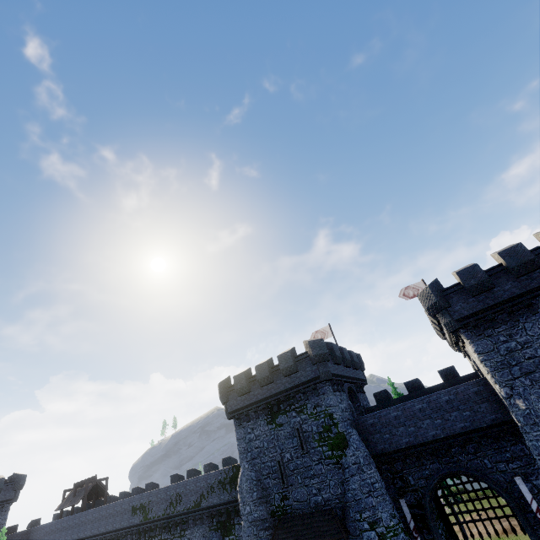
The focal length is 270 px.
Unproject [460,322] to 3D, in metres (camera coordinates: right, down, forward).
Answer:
(12.33, 3.42, 17.50)

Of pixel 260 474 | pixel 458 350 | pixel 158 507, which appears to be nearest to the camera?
pixel 260 474

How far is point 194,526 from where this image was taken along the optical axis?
2611cm

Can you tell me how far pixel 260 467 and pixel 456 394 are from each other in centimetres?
1575

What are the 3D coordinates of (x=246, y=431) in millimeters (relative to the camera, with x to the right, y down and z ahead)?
(-2017, 14045, 23469)

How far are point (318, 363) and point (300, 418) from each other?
4552 mm

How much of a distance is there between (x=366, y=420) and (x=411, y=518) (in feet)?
19.2

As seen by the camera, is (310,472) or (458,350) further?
(458,350)

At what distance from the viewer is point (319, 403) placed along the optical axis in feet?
68.6

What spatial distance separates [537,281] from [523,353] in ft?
14.2

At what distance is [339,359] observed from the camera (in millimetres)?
23797

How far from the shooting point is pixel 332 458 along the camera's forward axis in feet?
62.5

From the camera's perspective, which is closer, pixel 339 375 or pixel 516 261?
pixel 516 261

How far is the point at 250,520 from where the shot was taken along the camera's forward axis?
65.7ft

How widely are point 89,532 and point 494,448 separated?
4473 centimetres

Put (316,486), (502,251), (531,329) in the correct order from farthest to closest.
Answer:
(316,486)
(502,251)
(531,329)

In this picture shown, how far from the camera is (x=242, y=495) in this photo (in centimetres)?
2108

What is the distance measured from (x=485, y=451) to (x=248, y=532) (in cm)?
1726

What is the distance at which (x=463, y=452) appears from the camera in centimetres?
1773

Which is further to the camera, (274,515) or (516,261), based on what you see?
(274,515)

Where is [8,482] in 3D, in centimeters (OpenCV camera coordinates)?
(-3775, 3068, 3903)

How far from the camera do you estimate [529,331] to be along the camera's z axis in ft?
51.8

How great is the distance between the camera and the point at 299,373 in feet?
72.8
